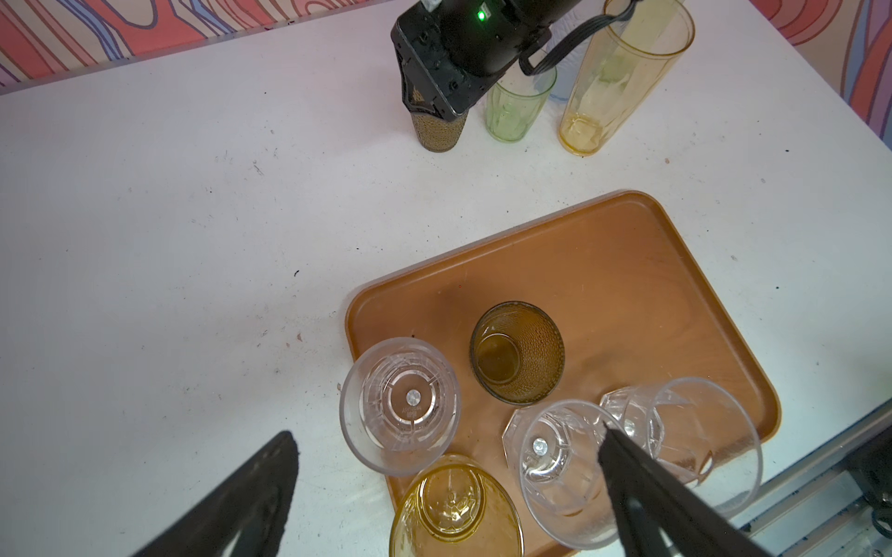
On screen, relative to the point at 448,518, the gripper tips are higher.
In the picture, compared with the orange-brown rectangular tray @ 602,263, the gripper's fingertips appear lower.
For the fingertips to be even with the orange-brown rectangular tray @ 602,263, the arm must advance 10 in.
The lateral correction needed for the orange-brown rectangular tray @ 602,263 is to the right.
